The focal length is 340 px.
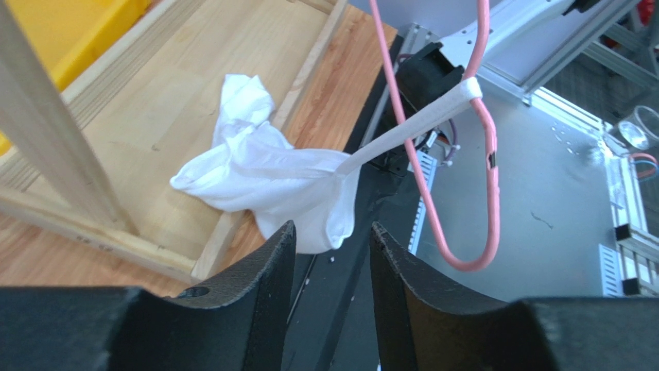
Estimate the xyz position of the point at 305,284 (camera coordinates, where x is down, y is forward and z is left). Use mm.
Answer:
(118, 411, 35)

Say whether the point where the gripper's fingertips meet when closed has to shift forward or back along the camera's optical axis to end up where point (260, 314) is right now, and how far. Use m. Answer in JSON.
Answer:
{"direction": "back", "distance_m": 0.072}

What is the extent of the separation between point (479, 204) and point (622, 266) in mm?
297

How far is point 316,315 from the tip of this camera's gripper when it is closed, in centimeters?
28.2

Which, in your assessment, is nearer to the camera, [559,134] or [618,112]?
[559,134]

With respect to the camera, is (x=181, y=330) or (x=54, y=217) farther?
(x=54, y=217)

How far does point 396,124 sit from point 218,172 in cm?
29.4

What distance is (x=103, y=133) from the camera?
414mm

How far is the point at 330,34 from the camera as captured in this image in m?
0.57

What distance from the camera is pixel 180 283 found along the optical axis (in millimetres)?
371

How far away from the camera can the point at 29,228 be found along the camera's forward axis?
350 mm

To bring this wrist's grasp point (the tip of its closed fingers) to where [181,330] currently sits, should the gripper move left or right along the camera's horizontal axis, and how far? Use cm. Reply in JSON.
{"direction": "left", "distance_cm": 2.0}

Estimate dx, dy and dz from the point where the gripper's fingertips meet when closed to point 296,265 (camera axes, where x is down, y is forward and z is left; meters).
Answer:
(0.076, 0.270, 0.047)

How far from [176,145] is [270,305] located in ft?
1.33

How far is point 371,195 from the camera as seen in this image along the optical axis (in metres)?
0.49

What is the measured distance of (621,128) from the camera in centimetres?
69.4

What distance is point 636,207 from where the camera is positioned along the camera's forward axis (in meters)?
0.67

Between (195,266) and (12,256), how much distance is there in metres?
0.19

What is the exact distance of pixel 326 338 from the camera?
0.39m

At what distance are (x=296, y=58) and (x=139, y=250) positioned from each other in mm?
397

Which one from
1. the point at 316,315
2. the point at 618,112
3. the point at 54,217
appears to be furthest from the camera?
the point at 618,112

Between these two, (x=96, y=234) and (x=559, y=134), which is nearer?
(x=96, y=234)

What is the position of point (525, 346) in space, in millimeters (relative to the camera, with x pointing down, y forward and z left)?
(16, 34, -20)

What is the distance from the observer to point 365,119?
572 millimetres

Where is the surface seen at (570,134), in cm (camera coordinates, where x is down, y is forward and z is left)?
(-11.9, 72.1, -51.5)

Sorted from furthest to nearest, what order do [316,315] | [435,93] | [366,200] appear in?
[366,200]
[435,93]
[316,315]

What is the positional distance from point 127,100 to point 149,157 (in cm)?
9.4
